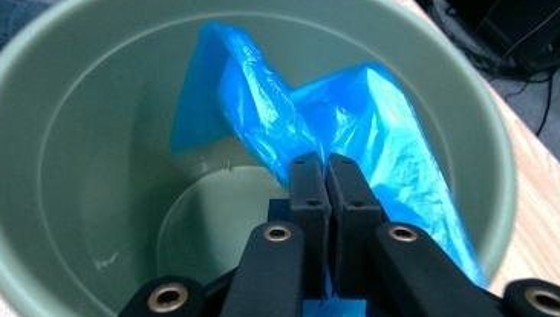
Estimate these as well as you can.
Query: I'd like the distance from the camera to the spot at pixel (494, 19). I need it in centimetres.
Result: 137.5 centimetres.
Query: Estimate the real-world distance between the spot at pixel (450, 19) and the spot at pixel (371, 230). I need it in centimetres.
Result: 184.0 centimetres.
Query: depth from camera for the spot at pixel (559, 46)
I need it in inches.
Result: 56.4 inches.
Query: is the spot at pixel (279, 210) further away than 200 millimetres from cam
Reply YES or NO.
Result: NO.
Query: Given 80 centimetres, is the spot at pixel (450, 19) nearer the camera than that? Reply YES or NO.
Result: NO.
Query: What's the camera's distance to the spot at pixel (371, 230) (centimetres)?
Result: 7.7 centimetres.
